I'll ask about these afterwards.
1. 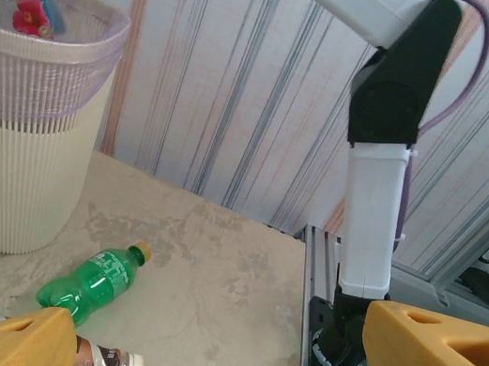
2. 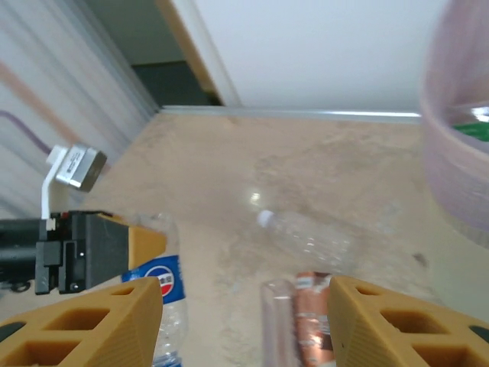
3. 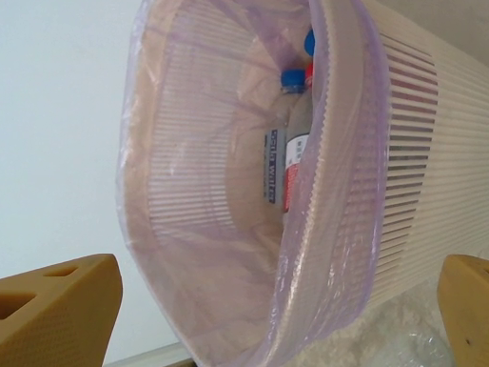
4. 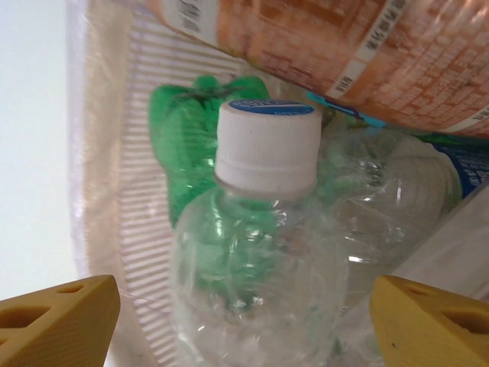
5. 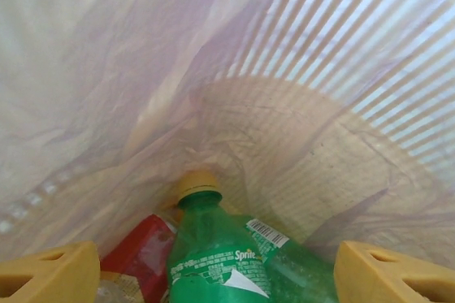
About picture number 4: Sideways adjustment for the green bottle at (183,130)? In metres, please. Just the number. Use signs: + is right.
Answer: -0.027
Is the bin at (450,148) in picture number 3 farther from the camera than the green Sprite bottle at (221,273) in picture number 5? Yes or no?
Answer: Yes
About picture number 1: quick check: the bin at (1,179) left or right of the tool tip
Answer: left
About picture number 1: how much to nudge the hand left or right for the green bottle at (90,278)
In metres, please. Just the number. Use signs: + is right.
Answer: -0.148
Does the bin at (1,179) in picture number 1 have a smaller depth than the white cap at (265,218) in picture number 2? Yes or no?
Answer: Yes
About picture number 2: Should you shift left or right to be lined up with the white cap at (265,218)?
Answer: right
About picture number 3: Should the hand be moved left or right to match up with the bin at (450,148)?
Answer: right
